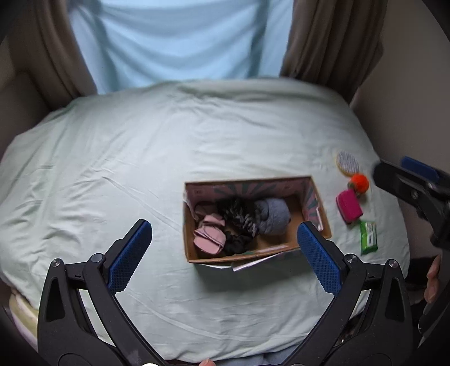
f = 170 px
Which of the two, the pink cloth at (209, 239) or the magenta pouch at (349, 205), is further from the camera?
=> Out of the pink cloth at (209, 239) and the magenta pouch at (349, 205), the one further from the camera is the magenta pouch.
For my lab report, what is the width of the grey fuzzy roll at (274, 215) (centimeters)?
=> The width of the grey fuzzy roll at (274, 215) is 8.4 cm.
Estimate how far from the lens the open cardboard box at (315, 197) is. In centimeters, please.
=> Looking through the camera, the open cardboard box at (315, 197) is about 38.5 cm away.
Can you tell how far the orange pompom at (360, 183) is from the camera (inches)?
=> The orange pompom at (360, 183) lies at roughly 18.0 in from the camera.
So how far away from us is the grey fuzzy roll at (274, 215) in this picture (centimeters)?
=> From the viewpoint of this photo, the grey fuzzy roll at (274, 215) is 38.9 cm away.
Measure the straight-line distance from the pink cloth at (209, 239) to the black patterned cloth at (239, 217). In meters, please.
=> The distance of the pink cloth at (209, 239) from the black patterned cloth at (239, 217) is about 0.091 m.
